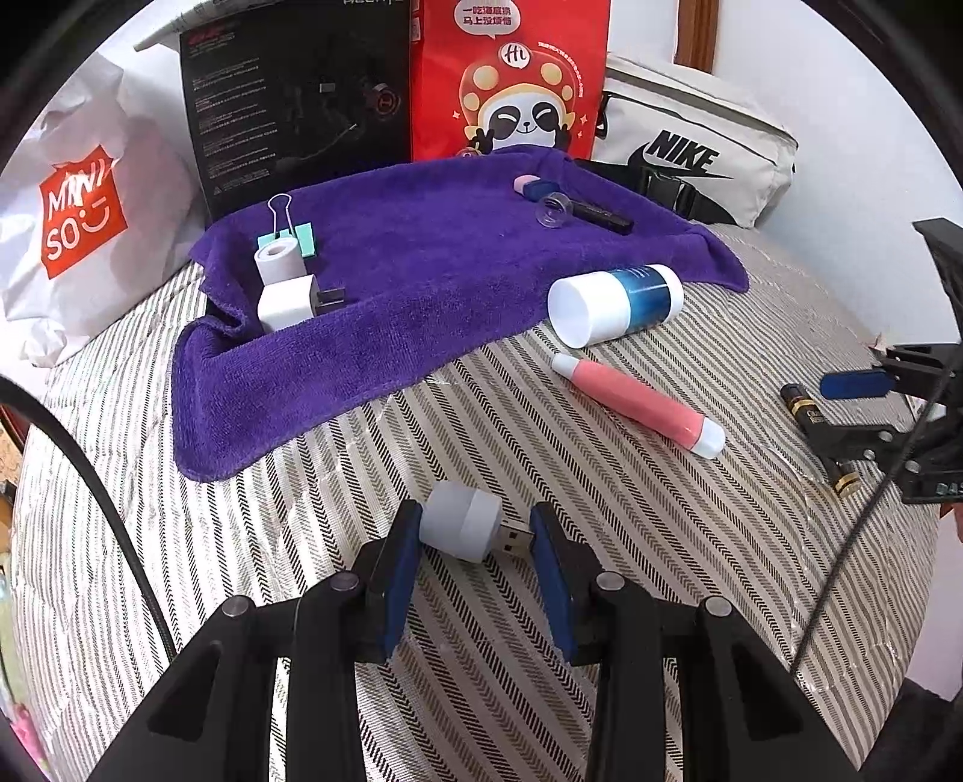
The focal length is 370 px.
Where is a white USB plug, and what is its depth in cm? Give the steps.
Position in the image: (467, 525)
Edge pixels: (465, 560), (487, 492)
Apparent size = √((487 - 465)² + (560 - 492)²) = 71 px
Actual size ≈ 2.2 cm
Distance from the camera = focal length × actual size / apparent size = 370 × 2.2 / 71 = 11.5 cm
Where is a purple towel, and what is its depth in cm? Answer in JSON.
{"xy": [422, 271], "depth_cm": 21.2}
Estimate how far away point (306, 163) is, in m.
0.257
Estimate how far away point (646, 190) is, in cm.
34.1
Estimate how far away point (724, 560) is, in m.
0.114
